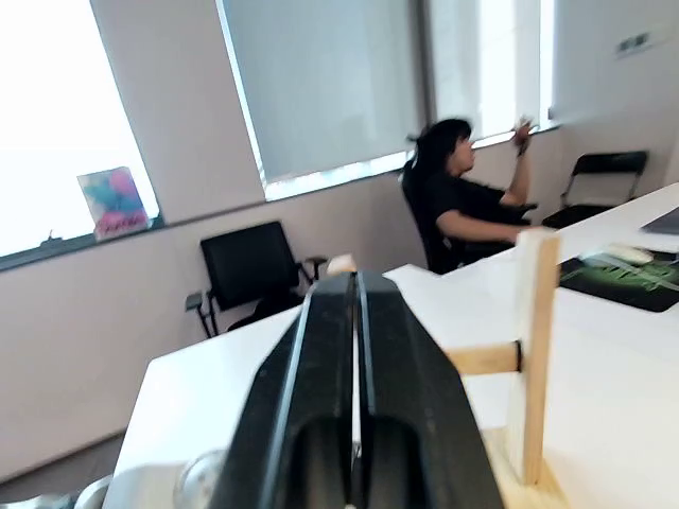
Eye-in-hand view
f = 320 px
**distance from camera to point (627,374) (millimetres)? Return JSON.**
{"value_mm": 372}

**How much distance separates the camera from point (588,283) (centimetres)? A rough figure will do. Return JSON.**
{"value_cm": 57}

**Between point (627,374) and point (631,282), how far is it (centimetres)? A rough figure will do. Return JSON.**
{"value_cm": 25}

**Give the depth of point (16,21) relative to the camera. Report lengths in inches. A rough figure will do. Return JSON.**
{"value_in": 47}

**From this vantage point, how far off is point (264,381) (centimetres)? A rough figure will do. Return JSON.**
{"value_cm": 6}

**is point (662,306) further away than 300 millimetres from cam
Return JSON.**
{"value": true}

